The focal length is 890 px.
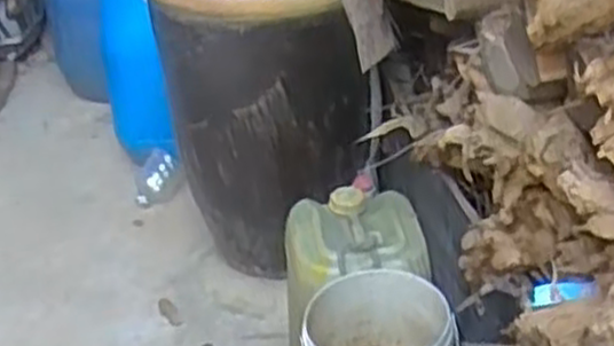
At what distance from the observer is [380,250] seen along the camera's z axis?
1.540 metres

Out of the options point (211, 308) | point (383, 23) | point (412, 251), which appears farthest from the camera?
point (211, 308)

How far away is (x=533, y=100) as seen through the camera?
1096mm

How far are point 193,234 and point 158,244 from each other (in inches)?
4.05

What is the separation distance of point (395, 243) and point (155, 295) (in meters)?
0.725

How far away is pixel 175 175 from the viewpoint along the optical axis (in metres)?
2.185

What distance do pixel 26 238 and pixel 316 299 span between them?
106.9 centimetres

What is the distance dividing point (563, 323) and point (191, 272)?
1194 mm

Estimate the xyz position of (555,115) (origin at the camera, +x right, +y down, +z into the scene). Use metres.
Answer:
(0.303, -0.071, 1.070)

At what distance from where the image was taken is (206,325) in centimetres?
196.7

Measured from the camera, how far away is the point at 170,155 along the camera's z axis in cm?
227.0

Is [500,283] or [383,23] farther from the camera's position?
[383,23]

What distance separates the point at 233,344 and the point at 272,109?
52.8cm

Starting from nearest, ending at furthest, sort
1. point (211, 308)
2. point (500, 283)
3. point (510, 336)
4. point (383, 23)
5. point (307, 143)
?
1. point (510, 336)
2. point (500, 283)
3. point (383, 23)
4. point (307, 143)
5. point (211, 308)

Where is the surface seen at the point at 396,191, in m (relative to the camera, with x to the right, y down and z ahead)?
(0.172, 0.036, 1.690)

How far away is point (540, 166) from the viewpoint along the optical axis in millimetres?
1053

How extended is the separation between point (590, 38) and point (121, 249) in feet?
4.969

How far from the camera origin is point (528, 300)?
1.113 m

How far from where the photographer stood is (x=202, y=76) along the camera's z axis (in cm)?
172.5

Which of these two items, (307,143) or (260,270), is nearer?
(307,143)

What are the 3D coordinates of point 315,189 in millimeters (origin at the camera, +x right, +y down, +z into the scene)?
(18, 34, 1832)

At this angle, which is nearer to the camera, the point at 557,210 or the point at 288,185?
the point at 557,210

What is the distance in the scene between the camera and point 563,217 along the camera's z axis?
3.599 feet
